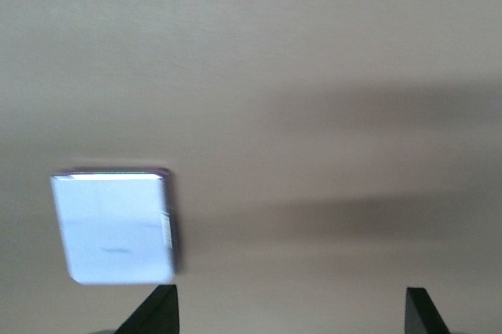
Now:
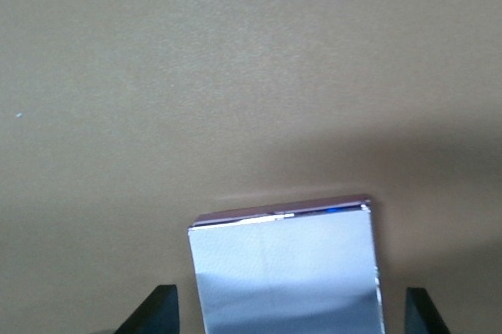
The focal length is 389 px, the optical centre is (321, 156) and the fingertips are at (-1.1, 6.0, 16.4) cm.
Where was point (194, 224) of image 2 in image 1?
[59, 174]
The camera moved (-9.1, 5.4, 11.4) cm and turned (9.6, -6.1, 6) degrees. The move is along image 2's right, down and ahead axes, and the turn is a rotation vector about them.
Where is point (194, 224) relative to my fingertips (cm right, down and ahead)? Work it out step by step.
Same point in image 1: (59, 174)
Lens distortion: small
With the camera's turn undone = (59, 174) rotated by (-9.6, 6.1, -6) degrees = (116, 262)
Disparity in x = 116 - 194 = -78 px
Pixels from centre = 116 - 321 = -205 px
Depth = (focal length * move right - pixels from centre * move ahead) / disparity = (389 * (-9.1) - (-205) * 11.4) / (-78) = (-3539.9 - (-2337)) / (-78) = -1202.9 / (-78) = 15.4 cm
Right of the camera = (x - centre x) * depth / focal length = (194 - 321) * 15.4 / 389 = -5.0 cm
Down from the camera = (y - centre y) * depth / focal length = (224 - 156) * 15.4 / 389 = 2.7 cm
From the fingertips = (right, down, depth) - fingertips = (-5.0, 2.7, 15.4) - (-1.1, 6.0, 16.4) = (-3.9, -3.3, -1.0) cm
Between the fingers? no
